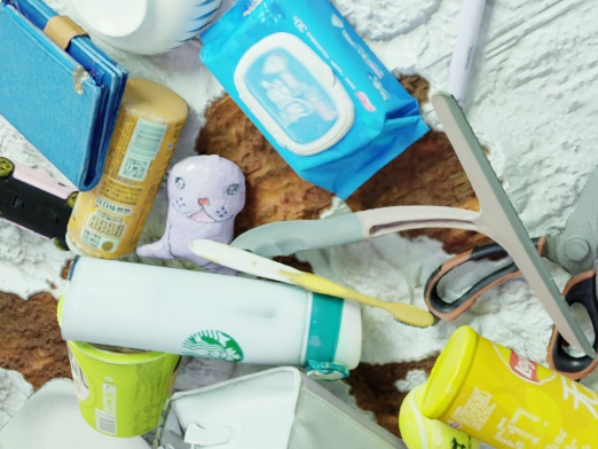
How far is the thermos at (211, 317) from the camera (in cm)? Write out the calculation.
Edges: (64, 294), (363, 340)
True size across the view ≈ 23.0 cm
Apparent size = √((363 − 64)² + (340 − 294)²) = 303 px
Focal length ≈ 1050 px
Depth = focal length × true size / apparent size = 1050 × 23.0 / 303 = 79.7 cm
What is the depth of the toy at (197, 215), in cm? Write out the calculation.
Edges: (218, 155), (195, 264)
True size across the view ≈ 8.7 cm
Apparent size = √((218 − 195)² + (264 − 155)²) = 111 px
Depth = focal length × true size / apparent size = 1050 × 8.7 / 111 = 82.3 cm
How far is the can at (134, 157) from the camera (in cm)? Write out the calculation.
Edges: (162, 84), (92, 257)
True size across the view ≈ 14.4 cm
Apparent size = √((162 − 92)² + (257 − 84)²) = 187 px
Depth = focal length × true size / apparent size = 1050 × 14.4 / 187 = 80.9 cm
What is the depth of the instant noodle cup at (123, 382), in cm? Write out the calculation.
Edges: (69, 359), (179, 359)
True size across the view ≈ 9.3 cm
Apparent size = 179 − 69 = 110 px
Depth = focal length × true size / apparent size = 1050 × 9.3 / 110 = 88.8 cm
